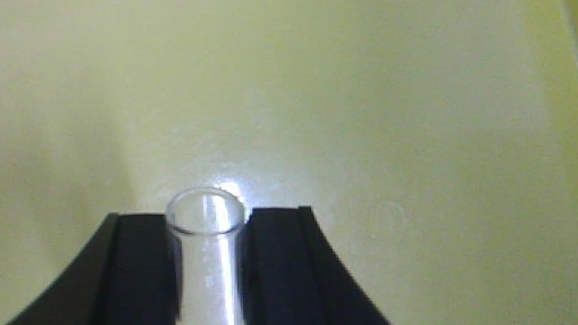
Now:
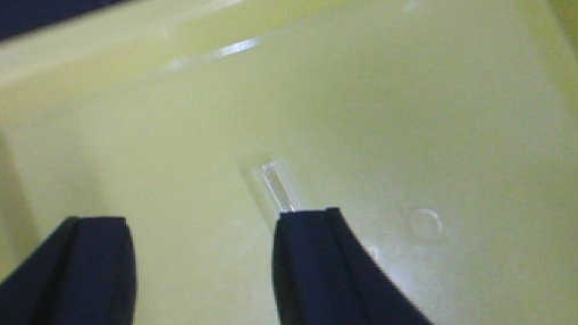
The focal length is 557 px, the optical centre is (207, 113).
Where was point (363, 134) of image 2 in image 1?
[335, 102]
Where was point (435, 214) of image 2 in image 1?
[400, 208]
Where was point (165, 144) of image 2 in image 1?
[83, 80]
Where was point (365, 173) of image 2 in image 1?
[329, 150]
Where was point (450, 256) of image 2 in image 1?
[409, 259]
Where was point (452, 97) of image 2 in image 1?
[439, 72]
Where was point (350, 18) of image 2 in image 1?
out of view
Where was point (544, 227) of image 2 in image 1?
[510, 236]
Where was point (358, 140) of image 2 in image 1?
[328, 108]
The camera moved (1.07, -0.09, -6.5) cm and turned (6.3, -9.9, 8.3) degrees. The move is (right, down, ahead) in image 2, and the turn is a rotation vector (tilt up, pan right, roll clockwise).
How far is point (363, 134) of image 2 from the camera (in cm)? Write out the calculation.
Same point in image 1: (335, 102)
Lens distortion: small
Without the rotation = (335, 102) rotated by (-6.3, 9.9, -8.3) degrees = (443, 138)
Disparity in x = 443 - 363 = 80 px
Pixels from centre = 443 - 207 = 236 px
Depth = (focal length * move right - pixels from centre * move ahead) / disparity = (557 * 1.07 - 236 * (-6.5)) / 80 = (595.99 - (-1534)) / 80 = 2129.99 / 80 = 26.6 cm
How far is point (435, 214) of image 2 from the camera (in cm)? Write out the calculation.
Same point in image 1: (400, 208)
Lens distortion: small
Without the rotation = (400, 208) rotated by (-6.3, 9.9, -8.3) degrees = (540, 243)
Disparity in x = 540 - 435 = 105 px
Pixels from centre = 540 - 207 = 333 px
Depth = (focal length * move right - pixels from centre * move ahead) / disparity = (557 * 1.07 - 333 * (-6.5)) / 105 = (595.99 - (-2164.5)) / 105 = 2760.49 / 105 = 26.3 cm
